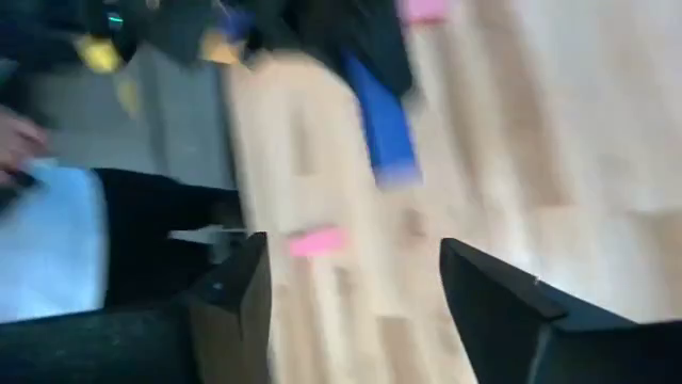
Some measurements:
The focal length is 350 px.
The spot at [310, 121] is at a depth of 46 cm.
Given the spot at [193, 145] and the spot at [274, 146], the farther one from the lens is the spot at [193, 145].
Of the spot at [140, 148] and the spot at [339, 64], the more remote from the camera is the spot at [140, 148].
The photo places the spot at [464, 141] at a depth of 36 cm.
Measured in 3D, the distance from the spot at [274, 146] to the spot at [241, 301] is 45 cm.
